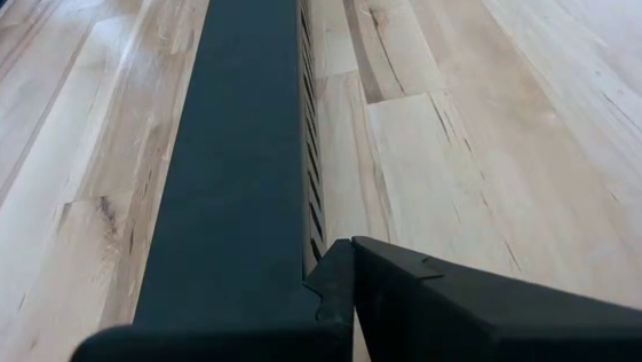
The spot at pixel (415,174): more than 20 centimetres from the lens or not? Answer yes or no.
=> no
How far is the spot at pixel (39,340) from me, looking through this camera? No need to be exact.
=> 15 centimetres
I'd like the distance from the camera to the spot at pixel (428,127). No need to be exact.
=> 18 centimetres
